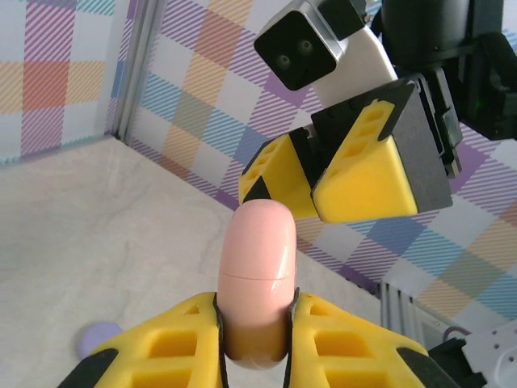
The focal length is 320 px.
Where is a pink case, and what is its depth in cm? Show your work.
Location: (257, 268)
Edges: (249, 368), (263, 199)
Apparent size = sqrt((263 - 249)^2 + (368 - 199)^2) = 170 px
True size: about 4.3 cm
Distance = focal length * true size / apparent size = 320 * 4.3 / 170 = 8.1 cm
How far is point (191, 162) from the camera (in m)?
0.795
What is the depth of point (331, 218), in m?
0.131
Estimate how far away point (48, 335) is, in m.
0.355
